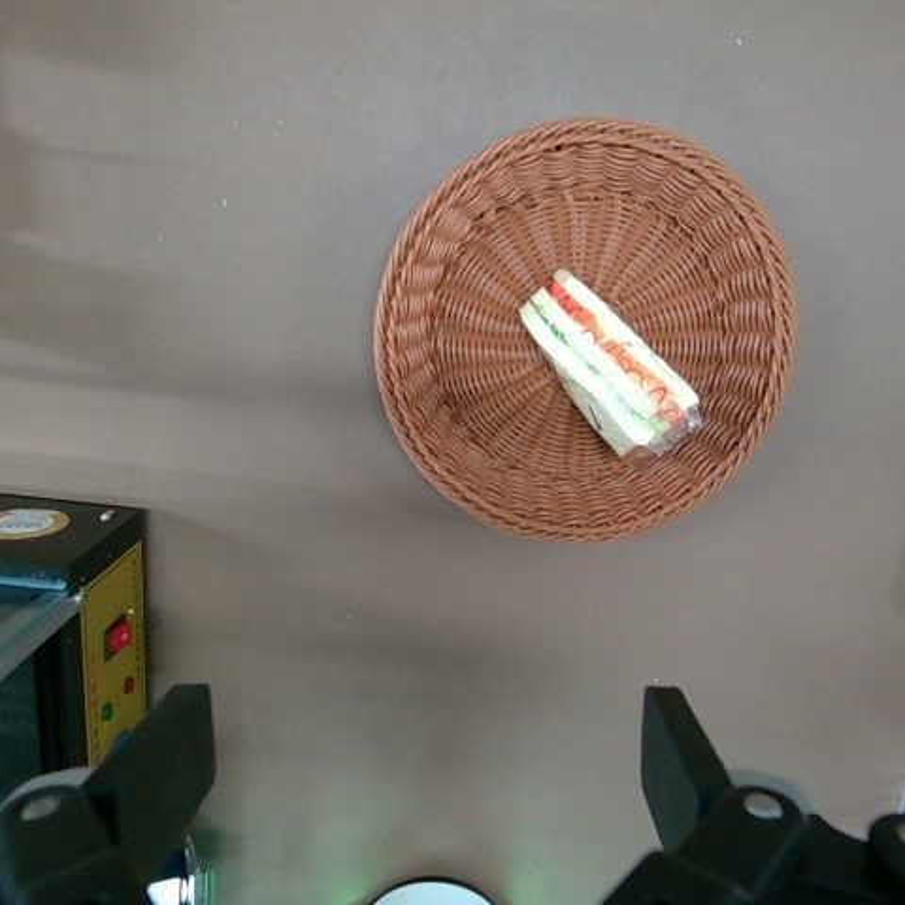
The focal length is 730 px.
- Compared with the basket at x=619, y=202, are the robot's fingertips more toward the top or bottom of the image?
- bottom
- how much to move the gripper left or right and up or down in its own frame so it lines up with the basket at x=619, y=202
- right by 10.9 cm, up by 17.6 cm
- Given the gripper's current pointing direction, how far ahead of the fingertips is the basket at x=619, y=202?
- approx. 39.4 cm
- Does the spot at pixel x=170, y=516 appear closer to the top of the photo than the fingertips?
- yes
